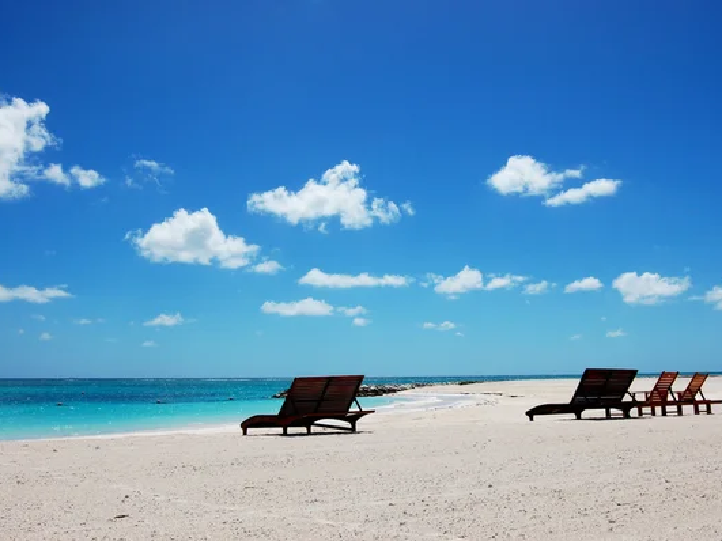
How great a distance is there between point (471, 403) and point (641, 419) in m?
18.8

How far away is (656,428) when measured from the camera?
13.9 m

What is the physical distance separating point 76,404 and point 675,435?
52231 mm

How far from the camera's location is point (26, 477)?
8.84 metres

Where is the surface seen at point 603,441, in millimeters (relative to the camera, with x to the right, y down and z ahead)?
(4000, 2825, 11601)

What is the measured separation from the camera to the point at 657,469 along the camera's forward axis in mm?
8222

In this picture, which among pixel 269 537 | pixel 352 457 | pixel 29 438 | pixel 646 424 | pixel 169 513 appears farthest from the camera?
pixel 29 438

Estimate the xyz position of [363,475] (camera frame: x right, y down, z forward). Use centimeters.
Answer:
(3, 244, 844)

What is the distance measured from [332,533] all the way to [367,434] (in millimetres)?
9585

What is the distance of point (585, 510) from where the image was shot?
19.8 feet

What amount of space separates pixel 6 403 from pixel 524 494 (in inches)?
2351

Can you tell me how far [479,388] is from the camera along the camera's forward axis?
6170cm

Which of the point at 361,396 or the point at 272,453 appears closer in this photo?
the point at 272,453

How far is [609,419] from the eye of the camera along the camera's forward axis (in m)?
17.3

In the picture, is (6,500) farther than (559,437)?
No

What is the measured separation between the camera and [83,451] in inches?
471

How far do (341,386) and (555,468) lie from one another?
25.3ft

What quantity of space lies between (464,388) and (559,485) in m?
57.6

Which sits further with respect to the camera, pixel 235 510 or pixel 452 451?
pixel 452 451

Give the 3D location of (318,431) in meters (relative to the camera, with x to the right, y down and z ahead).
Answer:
(-0.97, 3.74, 16.43)

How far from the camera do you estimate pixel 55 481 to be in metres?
8.42

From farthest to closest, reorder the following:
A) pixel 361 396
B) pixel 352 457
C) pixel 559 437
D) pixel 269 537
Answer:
pixel 361 396 → pixel 559 437 → pixel 352 457 → pixel 269 537

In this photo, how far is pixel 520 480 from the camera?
7721 mm
